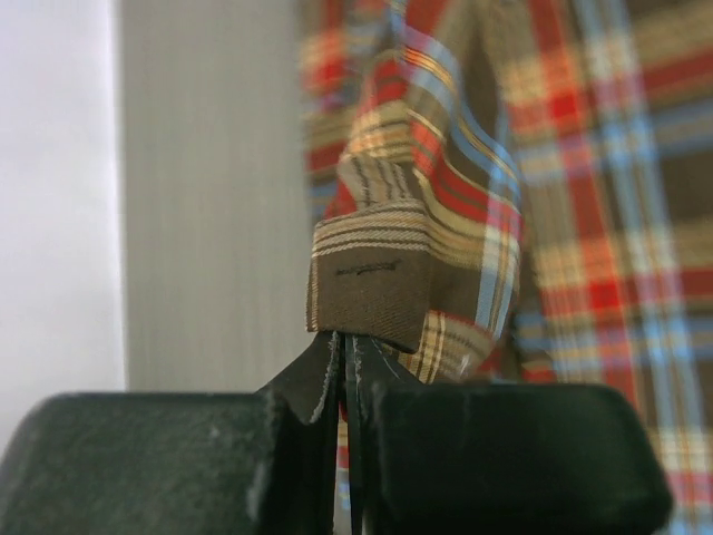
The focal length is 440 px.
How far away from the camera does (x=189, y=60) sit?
1.454 feet

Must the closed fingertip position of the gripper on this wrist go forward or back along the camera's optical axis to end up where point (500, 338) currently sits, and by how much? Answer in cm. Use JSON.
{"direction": "forward", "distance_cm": 11.5}

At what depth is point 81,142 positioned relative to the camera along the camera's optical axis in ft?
1.51

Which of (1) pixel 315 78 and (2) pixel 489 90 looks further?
(1) pixel 315 78

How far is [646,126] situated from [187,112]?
0.40 meters

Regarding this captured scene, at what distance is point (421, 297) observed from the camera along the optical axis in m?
0.14

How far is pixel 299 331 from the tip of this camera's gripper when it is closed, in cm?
24.1

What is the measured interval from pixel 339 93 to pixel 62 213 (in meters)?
0.32

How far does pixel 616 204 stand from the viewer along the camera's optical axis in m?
0.26

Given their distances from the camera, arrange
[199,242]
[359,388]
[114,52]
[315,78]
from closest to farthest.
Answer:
[359,388], [315,78], [199,242], [114,52]

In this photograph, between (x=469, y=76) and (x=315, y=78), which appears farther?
(x=315, y=78)

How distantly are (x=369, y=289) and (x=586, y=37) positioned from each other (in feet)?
0.76

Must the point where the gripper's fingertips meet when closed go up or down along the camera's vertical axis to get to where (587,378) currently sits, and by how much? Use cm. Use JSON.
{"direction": "down", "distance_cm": 4.7}

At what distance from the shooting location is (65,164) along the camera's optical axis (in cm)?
44.7

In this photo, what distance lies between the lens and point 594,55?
0.843 ft

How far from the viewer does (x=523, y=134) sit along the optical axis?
274 mm

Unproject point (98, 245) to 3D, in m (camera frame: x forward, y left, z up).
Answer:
(0.476, 0.284, 0.027)

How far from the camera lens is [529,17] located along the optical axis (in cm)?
27.1

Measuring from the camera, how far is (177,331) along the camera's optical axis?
0.46 metres

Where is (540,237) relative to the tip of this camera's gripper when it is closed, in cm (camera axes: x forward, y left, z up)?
(12.1, -11.7, 3.8)

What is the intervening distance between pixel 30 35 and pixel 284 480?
1.814 ft

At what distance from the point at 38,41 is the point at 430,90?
409 millimetres

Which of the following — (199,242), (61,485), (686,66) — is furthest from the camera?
(199,242)

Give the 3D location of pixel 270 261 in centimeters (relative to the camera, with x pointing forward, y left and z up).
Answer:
(39.6, 7.9, 0.8)

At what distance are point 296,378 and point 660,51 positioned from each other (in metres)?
0.28

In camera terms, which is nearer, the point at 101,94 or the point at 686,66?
the point at 686,66

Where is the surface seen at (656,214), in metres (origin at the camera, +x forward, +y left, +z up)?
(0.250, -0.173, 0.032)
